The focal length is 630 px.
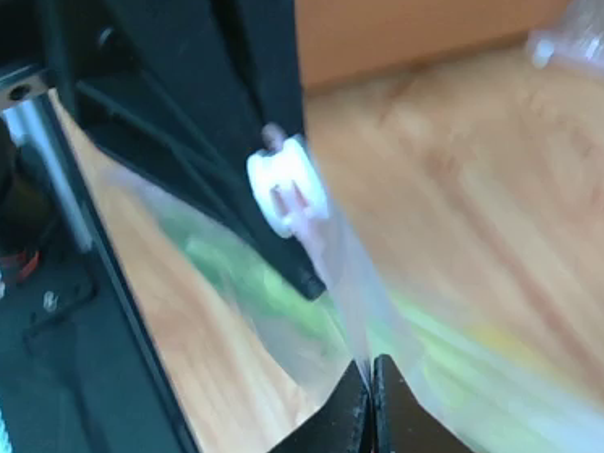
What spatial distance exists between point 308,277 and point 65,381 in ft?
1.30

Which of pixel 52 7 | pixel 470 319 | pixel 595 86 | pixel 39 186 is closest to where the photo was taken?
pixel 52 7

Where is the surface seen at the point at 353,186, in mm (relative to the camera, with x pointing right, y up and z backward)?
(44, 33, -529)

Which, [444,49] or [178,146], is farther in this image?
[444,49]

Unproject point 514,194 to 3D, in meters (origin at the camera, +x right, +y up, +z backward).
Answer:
(0.167, 0.025, -0.484)

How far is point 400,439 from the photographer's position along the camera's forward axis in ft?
0.29

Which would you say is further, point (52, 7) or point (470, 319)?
point (470, 319)

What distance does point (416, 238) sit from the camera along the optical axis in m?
0.49

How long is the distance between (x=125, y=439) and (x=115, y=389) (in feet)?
0.14

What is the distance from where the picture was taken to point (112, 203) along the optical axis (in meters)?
0.59

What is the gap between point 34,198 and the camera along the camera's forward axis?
1.853ft

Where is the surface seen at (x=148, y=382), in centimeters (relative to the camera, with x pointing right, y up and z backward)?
(-11.7, -12.0, -48.9)

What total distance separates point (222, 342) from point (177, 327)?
0.139ft

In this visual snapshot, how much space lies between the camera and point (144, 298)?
531 mm

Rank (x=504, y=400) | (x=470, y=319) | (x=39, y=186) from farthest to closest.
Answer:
1. (x=39, y=186)
2. (x=470, y=319)
3. (x=504, y=400)

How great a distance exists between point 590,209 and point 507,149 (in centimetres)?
8.5

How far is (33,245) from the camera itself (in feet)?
1.87

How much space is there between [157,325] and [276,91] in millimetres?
394

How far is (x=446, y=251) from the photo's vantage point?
0.48m

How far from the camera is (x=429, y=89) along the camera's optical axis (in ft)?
1.82

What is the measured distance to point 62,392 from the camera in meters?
0.50

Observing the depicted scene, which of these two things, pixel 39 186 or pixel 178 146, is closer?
pixel 178 146

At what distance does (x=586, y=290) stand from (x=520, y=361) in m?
0.07
